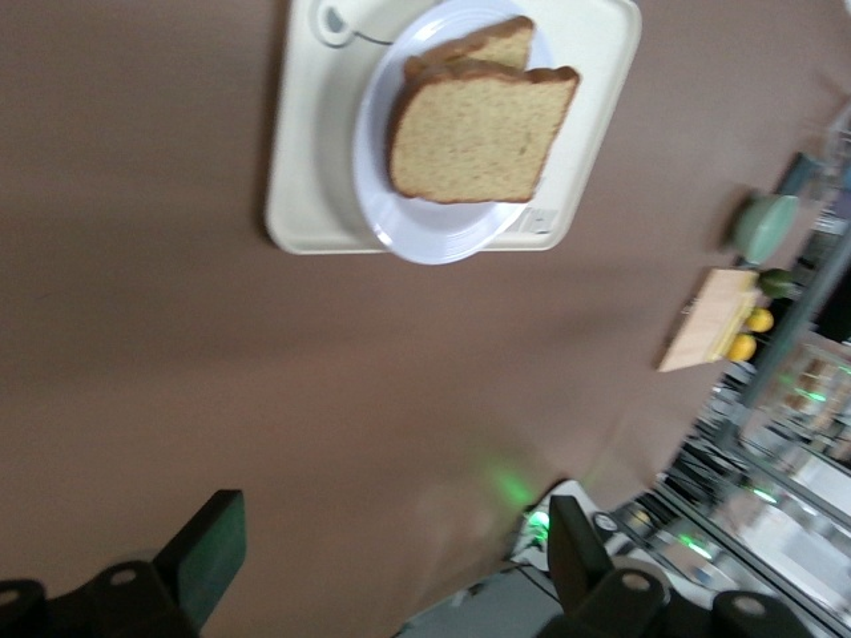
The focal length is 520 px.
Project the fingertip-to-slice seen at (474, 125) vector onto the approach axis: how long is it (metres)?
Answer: Roughly 0.238 m ahead of the tips.
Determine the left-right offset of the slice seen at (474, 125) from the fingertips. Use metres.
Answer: Something like 0.043 m right.
